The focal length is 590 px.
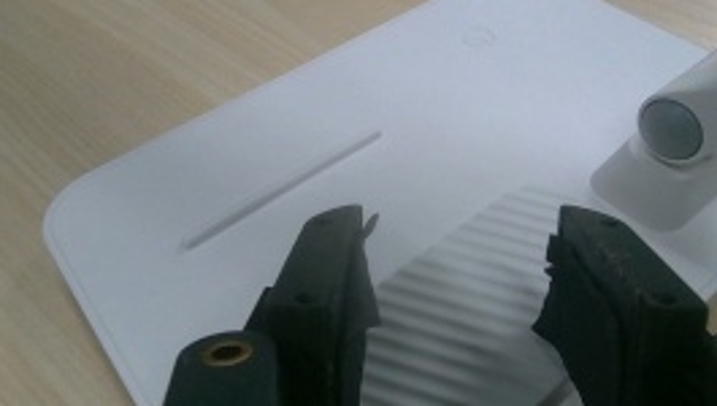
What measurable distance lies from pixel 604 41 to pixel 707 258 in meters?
0.077

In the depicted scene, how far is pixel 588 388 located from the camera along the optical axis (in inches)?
3.09

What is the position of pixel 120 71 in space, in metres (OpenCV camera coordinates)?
(-0.077, -0.043, 0.200)

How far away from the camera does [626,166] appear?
12.3 centimetres

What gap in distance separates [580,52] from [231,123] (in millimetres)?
100

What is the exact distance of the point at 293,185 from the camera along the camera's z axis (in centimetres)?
14.3

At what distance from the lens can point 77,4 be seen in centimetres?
22.6

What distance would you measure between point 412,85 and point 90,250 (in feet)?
0.296

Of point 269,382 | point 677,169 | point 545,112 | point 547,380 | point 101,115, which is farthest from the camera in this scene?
point 101,115

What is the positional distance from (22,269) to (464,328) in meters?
0.113

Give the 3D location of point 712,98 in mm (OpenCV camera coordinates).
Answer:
(62, -18, 97)

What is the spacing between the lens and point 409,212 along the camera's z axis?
132 mm

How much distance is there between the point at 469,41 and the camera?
6.81 inches

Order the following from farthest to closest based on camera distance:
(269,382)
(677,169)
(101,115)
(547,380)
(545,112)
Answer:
(101,115) → (545,112) → (677,169) → (547,380) → (269,382)

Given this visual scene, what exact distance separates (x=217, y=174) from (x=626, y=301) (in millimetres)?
105

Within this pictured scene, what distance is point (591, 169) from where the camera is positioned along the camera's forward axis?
0.135m

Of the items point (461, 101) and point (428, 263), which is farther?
point (461, 101)

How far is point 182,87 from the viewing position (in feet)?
0.630

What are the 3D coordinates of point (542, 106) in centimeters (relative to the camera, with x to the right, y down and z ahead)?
(4.8, -2.5, 15.2)

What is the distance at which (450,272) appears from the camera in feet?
0.400

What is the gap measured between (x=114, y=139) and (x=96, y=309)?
0.069m

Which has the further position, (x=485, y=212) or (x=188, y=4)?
(x=188, y=4)

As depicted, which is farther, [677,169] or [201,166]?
[201,166]
